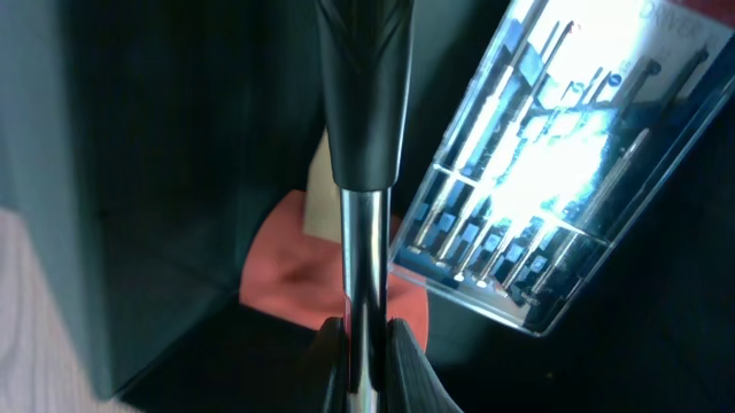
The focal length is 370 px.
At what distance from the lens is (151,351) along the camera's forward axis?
15.1cm

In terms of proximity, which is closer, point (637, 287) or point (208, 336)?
point (637, 287)

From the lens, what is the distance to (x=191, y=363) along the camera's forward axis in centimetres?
16.4

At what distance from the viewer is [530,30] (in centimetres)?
12.1

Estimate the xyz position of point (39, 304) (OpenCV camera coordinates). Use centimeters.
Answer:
(-24.2, 7.2, 27.1)

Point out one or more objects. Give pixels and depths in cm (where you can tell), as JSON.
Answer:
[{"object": "orange scraper", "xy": [281, 275], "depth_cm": 17.8}, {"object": "clear drill-bit pack", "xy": [551, 172]}]

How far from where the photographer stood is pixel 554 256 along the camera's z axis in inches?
5.60

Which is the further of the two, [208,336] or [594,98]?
[208,336]

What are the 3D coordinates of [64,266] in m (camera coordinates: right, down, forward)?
(-0.102, 0.020, 0.123)

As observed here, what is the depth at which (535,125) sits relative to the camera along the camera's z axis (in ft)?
0.426

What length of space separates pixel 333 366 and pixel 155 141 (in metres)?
0.103

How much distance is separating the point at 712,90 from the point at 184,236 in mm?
196

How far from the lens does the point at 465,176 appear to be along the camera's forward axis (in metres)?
0.138

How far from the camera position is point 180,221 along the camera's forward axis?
0.149 meters

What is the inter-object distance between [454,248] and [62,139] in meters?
0.132

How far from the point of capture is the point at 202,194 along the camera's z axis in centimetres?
15.6

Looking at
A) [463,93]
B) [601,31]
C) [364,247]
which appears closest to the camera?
[364,247]

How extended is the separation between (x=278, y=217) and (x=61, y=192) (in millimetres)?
78
